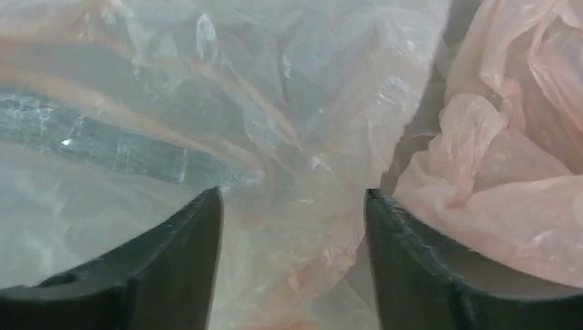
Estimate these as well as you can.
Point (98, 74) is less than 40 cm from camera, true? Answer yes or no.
yes
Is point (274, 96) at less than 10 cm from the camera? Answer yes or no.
no
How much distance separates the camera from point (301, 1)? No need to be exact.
24 cm
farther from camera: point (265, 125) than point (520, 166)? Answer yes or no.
yes
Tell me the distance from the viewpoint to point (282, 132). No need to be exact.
24 cm
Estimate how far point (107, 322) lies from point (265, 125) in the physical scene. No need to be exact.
19 cm
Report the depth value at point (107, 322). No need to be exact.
6 cm
